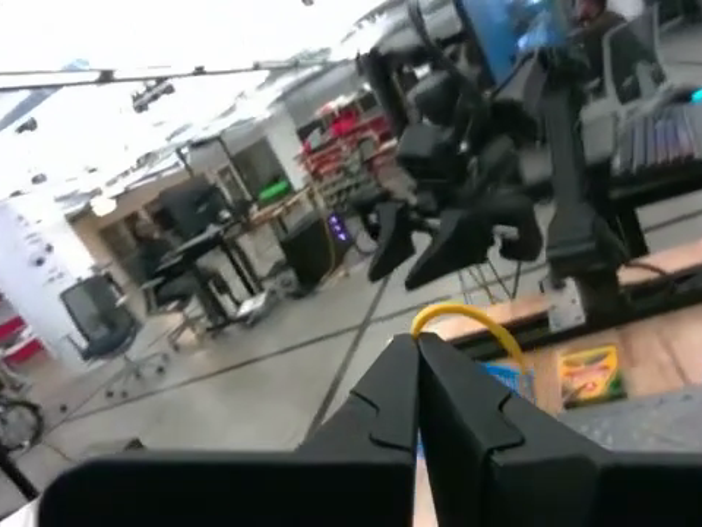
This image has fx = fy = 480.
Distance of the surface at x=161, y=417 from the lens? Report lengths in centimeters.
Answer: Close to 363.8 centimeters.
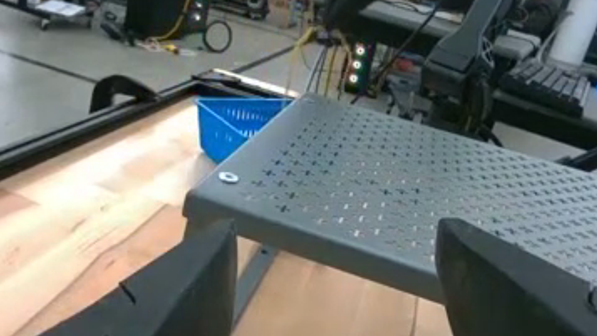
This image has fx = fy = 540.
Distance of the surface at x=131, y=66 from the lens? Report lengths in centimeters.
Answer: Close to 374.5 centimeters.
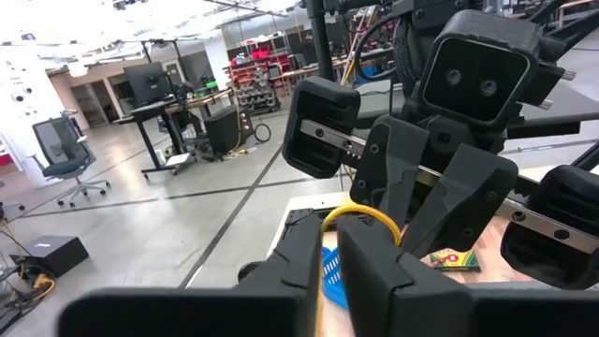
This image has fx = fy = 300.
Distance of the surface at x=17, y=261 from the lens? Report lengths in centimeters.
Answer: Close to 250.9 centimeters.
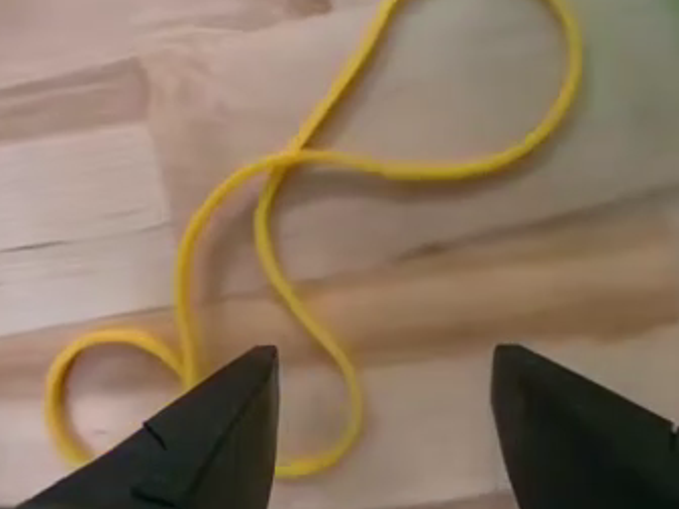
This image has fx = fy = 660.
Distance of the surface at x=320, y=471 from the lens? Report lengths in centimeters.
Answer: Close to 11.6 centimeters.
